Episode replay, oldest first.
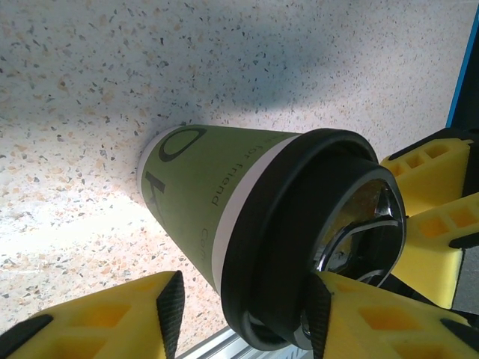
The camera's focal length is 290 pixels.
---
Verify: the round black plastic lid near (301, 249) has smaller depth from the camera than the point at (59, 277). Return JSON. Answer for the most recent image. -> {"answer": true}
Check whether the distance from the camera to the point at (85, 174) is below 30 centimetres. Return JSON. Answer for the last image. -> {"answer": true}
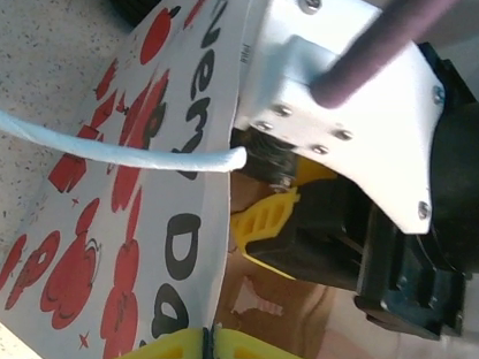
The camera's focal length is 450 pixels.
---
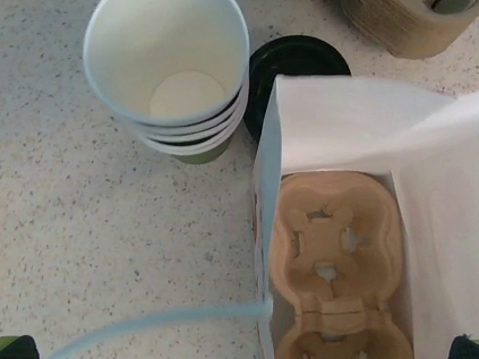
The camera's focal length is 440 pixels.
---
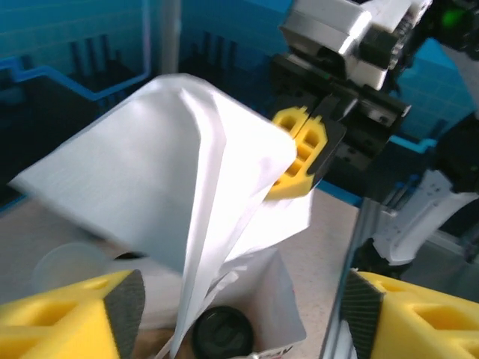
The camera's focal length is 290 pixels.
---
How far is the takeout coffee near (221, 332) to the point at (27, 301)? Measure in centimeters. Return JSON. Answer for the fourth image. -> {"answer_cm": 38.7}
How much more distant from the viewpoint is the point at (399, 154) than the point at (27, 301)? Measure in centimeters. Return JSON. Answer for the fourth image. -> {"answer_cm": 70.0}
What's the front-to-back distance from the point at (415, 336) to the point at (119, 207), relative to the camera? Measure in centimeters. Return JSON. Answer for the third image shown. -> {"answer_cm": 6.8}
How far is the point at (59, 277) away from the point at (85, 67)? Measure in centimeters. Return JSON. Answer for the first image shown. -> {"answer_cm": 11.3}
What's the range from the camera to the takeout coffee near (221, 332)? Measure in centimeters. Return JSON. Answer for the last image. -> {"answer_cm": 40.8}
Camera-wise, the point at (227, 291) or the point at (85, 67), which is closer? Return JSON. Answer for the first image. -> {"answer": "point at (227, 291)"}
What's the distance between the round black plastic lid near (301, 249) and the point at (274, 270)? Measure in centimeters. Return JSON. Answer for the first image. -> {"answer_cm": 1.1}
